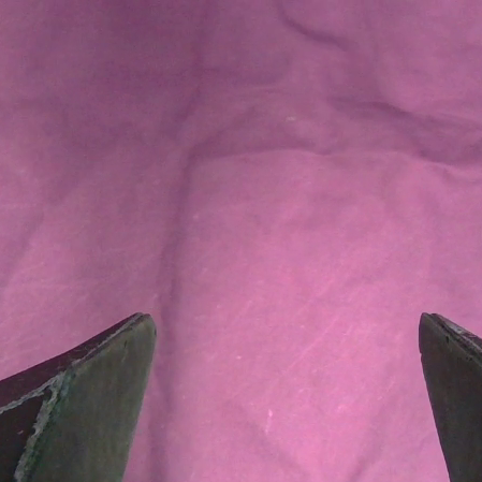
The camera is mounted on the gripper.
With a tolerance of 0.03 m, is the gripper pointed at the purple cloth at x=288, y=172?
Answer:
Yes.
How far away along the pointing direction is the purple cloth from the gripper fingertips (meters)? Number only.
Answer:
0.092
